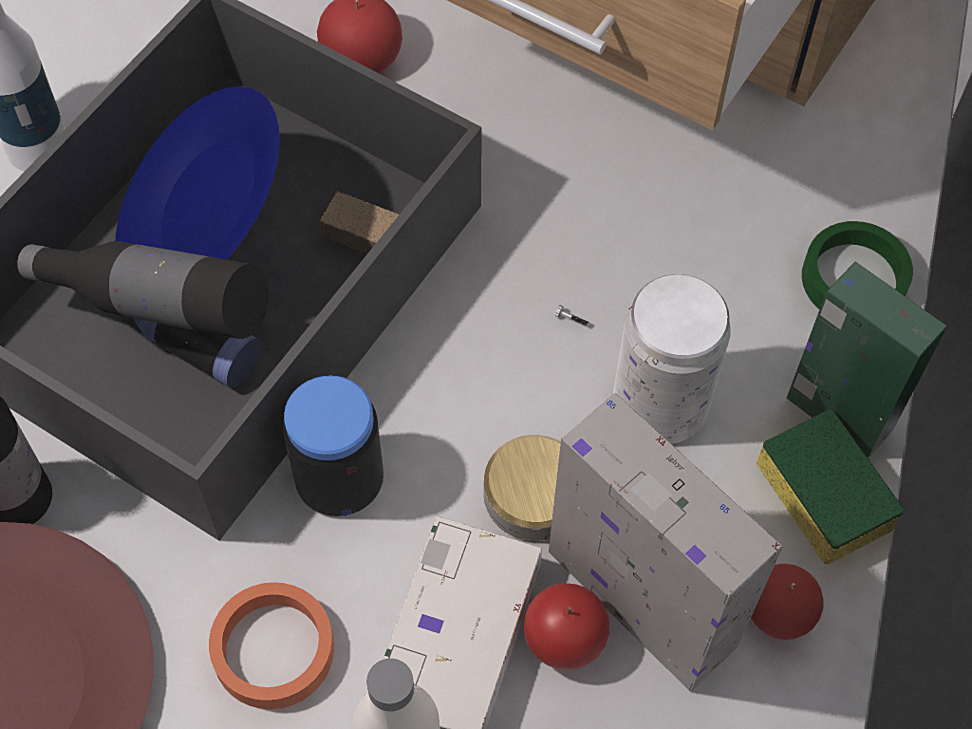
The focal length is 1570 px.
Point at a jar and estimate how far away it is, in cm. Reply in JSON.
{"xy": [333, 445], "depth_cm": 121.1}
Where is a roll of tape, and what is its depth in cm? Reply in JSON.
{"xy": [251, 604], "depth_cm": 125.9}
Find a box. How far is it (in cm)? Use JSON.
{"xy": [865, 356], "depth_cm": 123.7}
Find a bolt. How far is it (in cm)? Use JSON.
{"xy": [570, 315], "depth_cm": 140.0}
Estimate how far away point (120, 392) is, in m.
1.365
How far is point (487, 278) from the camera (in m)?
1.428
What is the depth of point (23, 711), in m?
1.227
